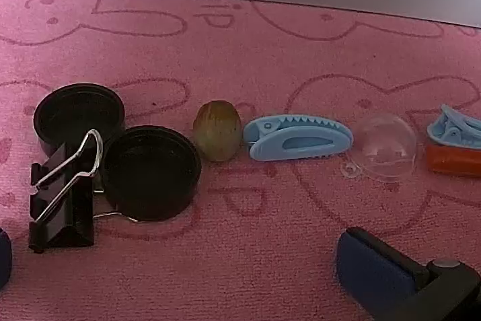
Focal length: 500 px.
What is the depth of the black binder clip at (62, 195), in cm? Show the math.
Physical size: about 3.4 cm
Edges: (58, 247), (68, 144)
Apparent size = sqrt((68 - 58)^2 + (247 - 144)^2) = 103 px
Depth = focal length * physical size / apparent size = 500 * 3.4 / 103 = 16.5 cm
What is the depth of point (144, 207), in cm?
15.9
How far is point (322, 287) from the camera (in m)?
0.145
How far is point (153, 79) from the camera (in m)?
0.212
